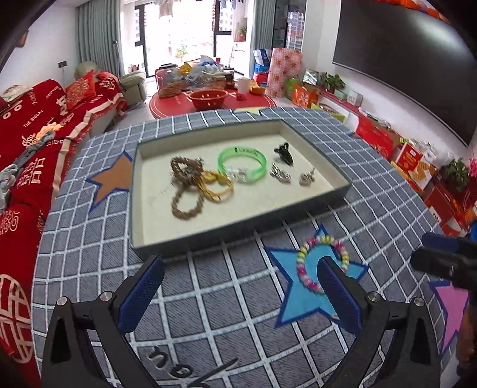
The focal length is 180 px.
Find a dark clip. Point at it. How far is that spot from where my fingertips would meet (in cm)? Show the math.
Where the fingertips would meet: pixel (240, 252), depth ≈ 13.1 cm
Dark clip: pixel (285, 152), depth ≈ 28.9 cm
Ahead = object depth - fingertip depth = 28.9 - 13.1 = 15.8 cm
Right of the fingertips ≈ 7.4 cm
Down from the fingertips ≈ -12.0 cm
Distance = √(ahead² + right² + down²) = √(15.8² + 7.4² + (-12.0)²) = 21.2 cm
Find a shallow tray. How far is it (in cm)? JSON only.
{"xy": [167, 242], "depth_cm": 15.8}
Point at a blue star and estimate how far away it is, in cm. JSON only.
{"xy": [310, 292], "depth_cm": 16.3}
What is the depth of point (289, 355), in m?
0.12
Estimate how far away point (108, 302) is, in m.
0.06
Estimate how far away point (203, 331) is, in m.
0.14
